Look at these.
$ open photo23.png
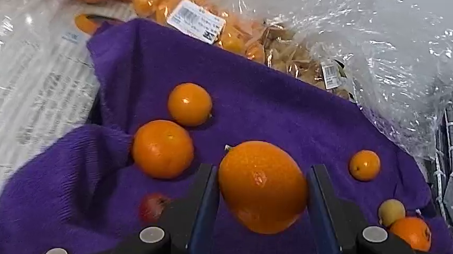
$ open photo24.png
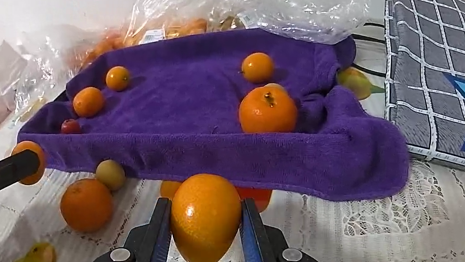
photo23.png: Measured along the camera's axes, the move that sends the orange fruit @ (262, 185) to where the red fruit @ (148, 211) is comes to 6 cm to the left, 4 cm down and 6 cm forward.
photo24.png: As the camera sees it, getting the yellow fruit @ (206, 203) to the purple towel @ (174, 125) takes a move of 3 cm to the left, 4 cm up and 14 cm forward.
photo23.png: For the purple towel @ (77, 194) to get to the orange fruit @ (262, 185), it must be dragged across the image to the right.
